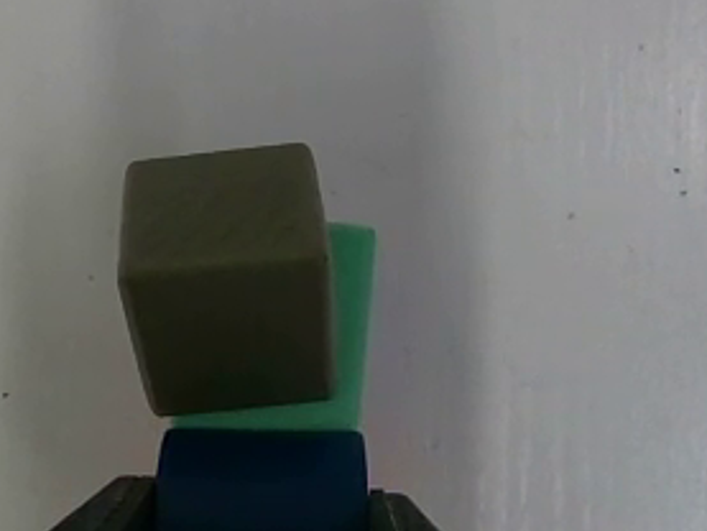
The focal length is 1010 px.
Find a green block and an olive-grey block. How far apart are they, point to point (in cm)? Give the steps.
Green block: at (350, 241), depth ≈ 17.1 cm
Olive-grey block: at (225, 246), depth ≈ 13.9 cm
Offset across the image ≈ 2.0 cm
Depth offset = 17.1 - 13.9 = 3.2 cm
Distance = √(offset across the image² + depth offset²) = √(2.0² + 3.2²) = 3.8 cm
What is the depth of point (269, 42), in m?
0.198
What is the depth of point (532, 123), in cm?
19.9
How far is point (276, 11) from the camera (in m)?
0.197
